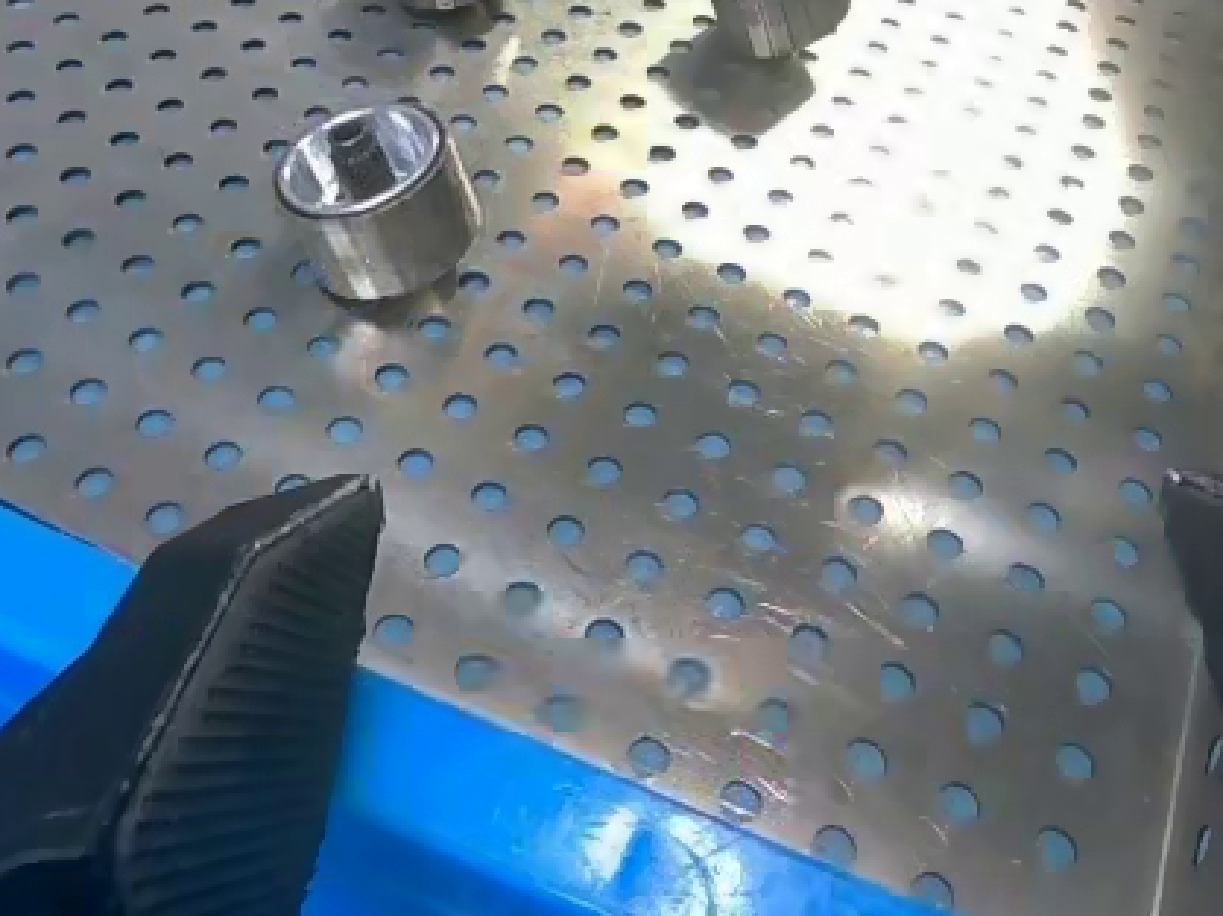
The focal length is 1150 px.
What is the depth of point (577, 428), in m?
0.218
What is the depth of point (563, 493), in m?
0.207
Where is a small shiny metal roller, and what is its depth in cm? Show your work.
Pixel: (375, 182)
Edge pixels: (313, 235), (459, 162)
Size in pixels = √((459 - 313)² + (235 - 162)²) = 163 px
Physical size ≈ 3.3 cm
Depth = focal length × physical size / size in pixels = 1150 × 3.3 / 163 = 23.3 cm
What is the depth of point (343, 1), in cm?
31.1
